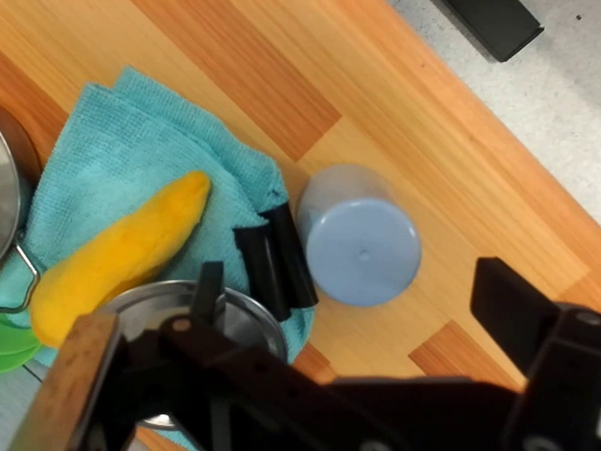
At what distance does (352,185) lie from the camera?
0.178 m

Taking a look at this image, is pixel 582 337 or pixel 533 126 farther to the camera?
pixel 533 126

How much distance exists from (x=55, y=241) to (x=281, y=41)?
5.55 inches

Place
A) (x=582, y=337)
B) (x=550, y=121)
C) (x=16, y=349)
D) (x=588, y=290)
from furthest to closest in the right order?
(x=550, y=121), (x=588, y=290), (x=16, y=349), (x=582, y=337)

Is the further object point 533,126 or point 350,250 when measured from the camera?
point 533,126

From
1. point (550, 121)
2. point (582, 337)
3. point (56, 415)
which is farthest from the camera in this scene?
point (550, 121)

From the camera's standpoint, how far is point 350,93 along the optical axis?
0.698 ft

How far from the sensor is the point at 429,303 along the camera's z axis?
0.756 ft

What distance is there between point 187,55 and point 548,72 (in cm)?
74.0

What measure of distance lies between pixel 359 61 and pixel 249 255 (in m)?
0.101

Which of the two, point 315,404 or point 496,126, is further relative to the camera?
point 496,126

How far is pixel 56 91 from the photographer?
21.4 cm

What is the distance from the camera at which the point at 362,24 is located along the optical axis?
20.8 cm

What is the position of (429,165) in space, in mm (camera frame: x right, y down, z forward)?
(60, -28, 219)

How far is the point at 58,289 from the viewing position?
0.600 ft

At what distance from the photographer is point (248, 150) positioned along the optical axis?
7.95 inches

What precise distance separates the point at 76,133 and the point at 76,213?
0.038m

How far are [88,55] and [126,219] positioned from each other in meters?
0.085

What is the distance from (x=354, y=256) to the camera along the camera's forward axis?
0.536ft

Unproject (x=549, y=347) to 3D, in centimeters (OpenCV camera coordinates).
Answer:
(4.9, 2.4, 9.5)

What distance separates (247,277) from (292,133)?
7.0 centimetres

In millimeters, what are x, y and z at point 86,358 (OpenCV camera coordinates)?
(-45, 28, 94)

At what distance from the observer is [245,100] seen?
213 mm
